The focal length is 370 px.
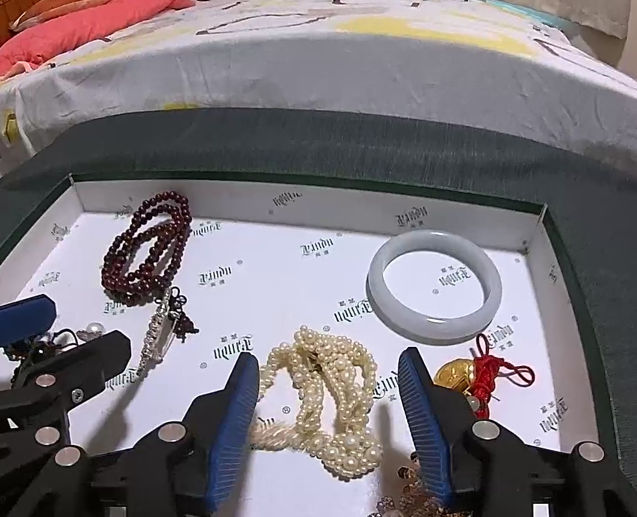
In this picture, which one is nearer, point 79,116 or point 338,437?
point 338,437

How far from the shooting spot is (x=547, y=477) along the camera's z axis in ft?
0.19

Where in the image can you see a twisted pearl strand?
(325, 402)

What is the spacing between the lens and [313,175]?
0.671 ft

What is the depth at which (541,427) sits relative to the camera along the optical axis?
0.12m

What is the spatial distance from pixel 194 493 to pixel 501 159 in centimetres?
34.2

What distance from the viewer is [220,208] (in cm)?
22.4

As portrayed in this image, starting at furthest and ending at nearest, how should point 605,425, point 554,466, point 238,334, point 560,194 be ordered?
point 560,194, point 238,334, point 605,425, point 554,466

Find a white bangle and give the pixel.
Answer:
[436, 331]

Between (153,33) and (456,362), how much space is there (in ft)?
2.85

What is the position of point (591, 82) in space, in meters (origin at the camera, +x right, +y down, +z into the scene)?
(0.294, -0.195, 0.285)

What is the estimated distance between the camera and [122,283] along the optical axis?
183 millimetres

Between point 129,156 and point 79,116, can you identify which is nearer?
point 129,156

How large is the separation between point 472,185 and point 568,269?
0.467 ft

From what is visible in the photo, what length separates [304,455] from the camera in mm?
126

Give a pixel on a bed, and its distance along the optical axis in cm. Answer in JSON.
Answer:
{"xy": [325, 47], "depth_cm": 37.1}

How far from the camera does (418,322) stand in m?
0.16

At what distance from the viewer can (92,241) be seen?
224 mm

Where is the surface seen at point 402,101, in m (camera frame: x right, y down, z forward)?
(0.090, -0.172, 0.370)

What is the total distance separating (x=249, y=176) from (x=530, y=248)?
170mm
